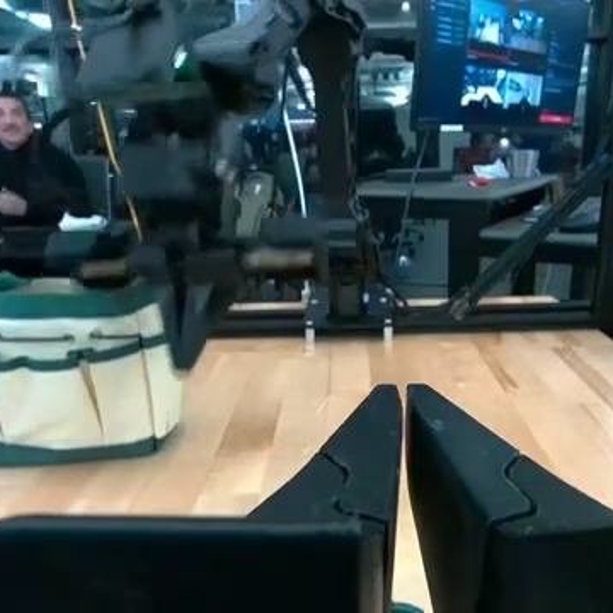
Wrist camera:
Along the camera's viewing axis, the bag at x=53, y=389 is 16.8 inches out.
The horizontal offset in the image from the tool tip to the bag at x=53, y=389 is 9.4 inches to the left.
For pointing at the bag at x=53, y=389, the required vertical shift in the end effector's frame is down.
